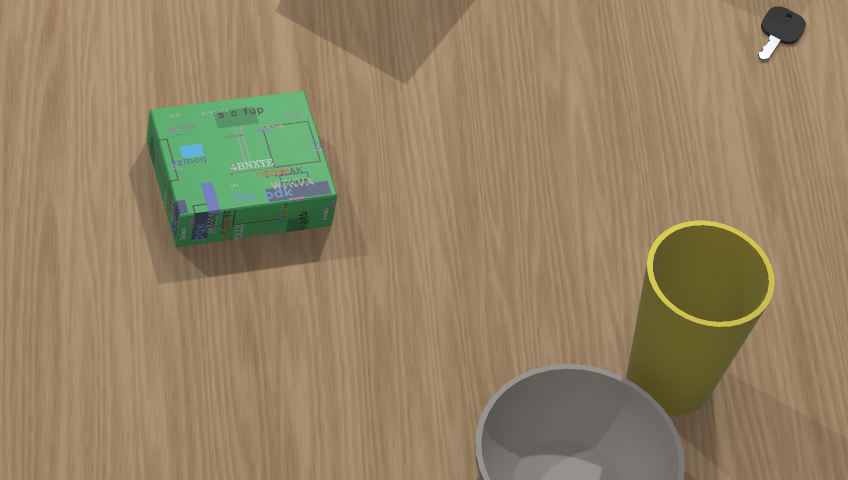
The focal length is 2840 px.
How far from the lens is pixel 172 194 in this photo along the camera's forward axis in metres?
1.520

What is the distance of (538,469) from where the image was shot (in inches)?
58.17

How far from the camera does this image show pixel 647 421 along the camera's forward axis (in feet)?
4.846

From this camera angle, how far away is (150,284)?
4.973 feet

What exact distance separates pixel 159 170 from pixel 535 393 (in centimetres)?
24.3

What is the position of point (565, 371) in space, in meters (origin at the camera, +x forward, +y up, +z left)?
(1.477, -0.068, -0.074)

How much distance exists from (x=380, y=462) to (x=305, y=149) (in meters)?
0.186

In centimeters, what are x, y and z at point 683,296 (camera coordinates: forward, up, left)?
(150.8, -3.0, -13.8)

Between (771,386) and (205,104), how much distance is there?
0.344 meters

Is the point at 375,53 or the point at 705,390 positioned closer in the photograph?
the point at 705,390

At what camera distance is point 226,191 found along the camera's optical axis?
1523mm

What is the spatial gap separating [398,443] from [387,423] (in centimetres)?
1.3

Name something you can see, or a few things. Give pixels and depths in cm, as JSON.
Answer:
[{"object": "box", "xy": [240, 168], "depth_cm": 153.4}, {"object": "key", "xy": [780, 29], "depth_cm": 168.7}]

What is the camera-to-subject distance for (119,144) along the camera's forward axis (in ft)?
5.145

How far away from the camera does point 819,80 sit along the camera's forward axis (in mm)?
1671

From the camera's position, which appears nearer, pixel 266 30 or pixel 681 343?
pixel 681 343

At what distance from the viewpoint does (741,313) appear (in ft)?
4.877
